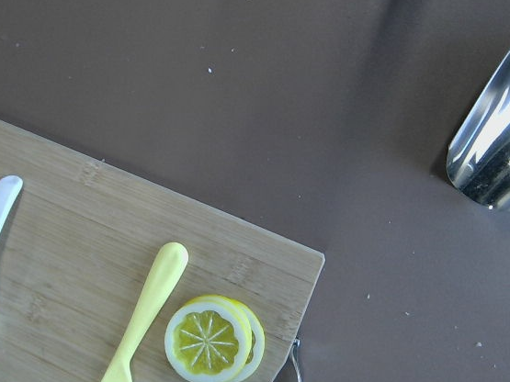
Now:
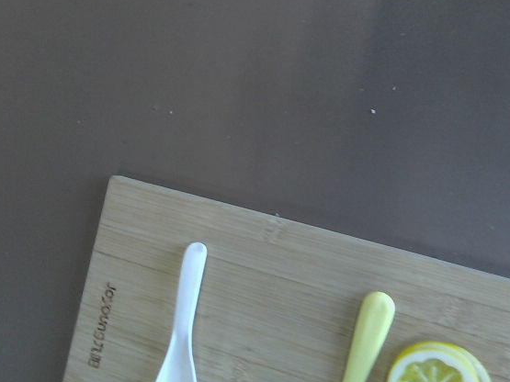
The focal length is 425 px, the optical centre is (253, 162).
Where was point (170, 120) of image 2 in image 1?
[15, 53]
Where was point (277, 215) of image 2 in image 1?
[101, 159]
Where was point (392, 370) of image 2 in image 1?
[173, 318]
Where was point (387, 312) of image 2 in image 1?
[178, 262]
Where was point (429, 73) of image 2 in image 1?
[265, 40]
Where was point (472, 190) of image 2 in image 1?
[285, 158]
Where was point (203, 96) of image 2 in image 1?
[51, 33]
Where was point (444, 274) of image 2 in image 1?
[240, 232]
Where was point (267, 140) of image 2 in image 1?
[105, 86]
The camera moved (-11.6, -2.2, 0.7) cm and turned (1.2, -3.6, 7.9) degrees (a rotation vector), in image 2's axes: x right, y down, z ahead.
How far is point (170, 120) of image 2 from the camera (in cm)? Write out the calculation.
Same point in image 1: (15, 53)
Lens distortion: small
Corrected for the turn = (15, 53) rotated by (-1.2, 3.6, -7.9) degrees = (38, 96)
Parallax in x = 38 - 170 = -132 px
Pixels from centre = 38 - 253 = -215 px
Depth = (focal length · move right - pixels from centre · move ahead) / parallax = (425 · (-11.6) - (-215) · 0.7) / (-132) = (-4930 - (-150.5)) / (-132) = -4779.5 / (-132) = 36.2 cm
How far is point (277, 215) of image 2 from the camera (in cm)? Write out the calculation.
Same point in image 1: (101, 159)
Lens distortion: small
Corrected for the turn = (101, 159) rotated by (-1.2, 3.6, -7.9) degrees = (132, 187)
Parallax in x = 132 - 277 = -145 px
Pixels from centre = 132 - 253 = -121 px
Depth = (focal length · move right - pixels from centre · move ahead) / parallax = (425 · (-11.6) - (-121) · 0.7) / (-145) = (-4930 - (-84.7)) / (-145) = -4845.3 / (-145) = 33.4 cm
